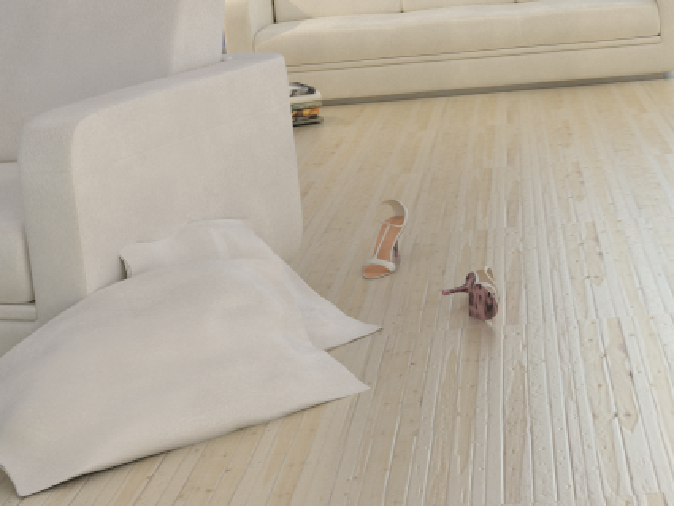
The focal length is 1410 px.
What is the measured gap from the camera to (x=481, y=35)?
6435 mm

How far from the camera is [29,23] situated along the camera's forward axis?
3373 mm

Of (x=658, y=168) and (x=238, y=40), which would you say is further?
(x=238, y=40)

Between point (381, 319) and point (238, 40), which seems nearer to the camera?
point (381, 319)

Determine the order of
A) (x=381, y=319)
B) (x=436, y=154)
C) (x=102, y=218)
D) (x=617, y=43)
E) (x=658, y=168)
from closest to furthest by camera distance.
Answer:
(x=102, y=218)
(x=381, y=319)
(x=658, y=168)
(x=436, y=154)
(x=617, y=43)

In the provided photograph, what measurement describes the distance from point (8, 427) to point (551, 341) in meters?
1.07

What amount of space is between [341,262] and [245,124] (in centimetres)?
65

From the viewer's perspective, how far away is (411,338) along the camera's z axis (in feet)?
9.85

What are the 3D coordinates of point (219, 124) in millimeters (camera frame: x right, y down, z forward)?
(-253, -280, 3082)

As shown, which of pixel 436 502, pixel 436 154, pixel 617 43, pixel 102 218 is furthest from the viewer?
pixel 617 43

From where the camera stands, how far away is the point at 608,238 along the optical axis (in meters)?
3.64

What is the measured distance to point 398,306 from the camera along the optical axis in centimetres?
324

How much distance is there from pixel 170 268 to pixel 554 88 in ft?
13.2

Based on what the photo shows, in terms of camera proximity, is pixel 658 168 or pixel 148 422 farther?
pixel 658 168

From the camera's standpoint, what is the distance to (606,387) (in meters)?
2.58

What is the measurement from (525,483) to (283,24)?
4.84m

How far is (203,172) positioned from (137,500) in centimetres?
89

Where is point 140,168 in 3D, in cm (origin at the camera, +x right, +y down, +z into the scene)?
(-39, -17, 283)

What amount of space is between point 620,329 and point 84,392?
109 centimetres

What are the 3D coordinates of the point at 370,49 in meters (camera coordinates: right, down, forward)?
(0.15, -0.94, 6.52)

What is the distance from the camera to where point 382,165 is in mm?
4988

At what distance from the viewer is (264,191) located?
3261 mm

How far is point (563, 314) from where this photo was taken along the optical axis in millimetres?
3042
